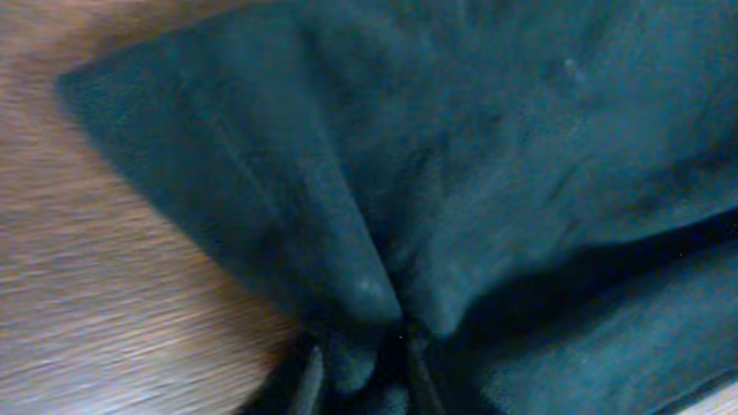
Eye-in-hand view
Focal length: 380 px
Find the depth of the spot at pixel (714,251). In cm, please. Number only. 13.8
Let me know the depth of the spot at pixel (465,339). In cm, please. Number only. 11.2
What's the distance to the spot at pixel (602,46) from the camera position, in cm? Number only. 11.5
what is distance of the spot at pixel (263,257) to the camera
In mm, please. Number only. 91
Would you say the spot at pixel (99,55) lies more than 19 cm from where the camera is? nope
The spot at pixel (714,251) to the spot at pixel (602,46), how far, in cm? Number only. 9.0
